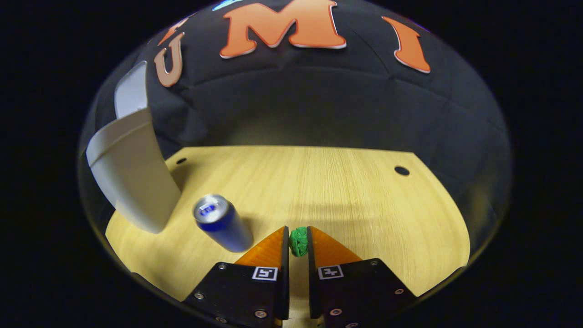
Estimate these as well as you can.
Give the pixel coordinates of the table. 346,191
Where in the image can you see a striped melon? not in this picture
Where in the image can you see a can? 222,222
